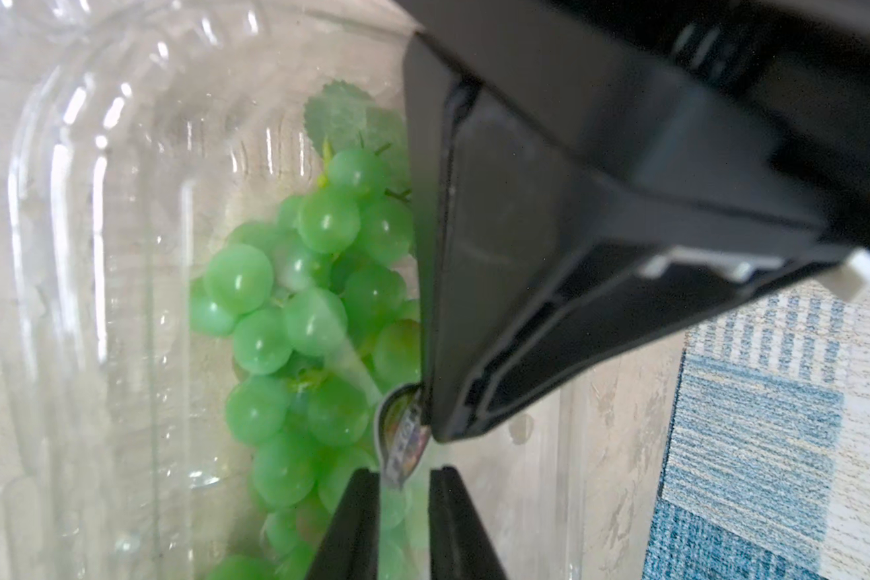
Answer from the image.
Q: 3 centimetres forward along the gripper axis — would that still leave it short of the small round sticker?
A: no
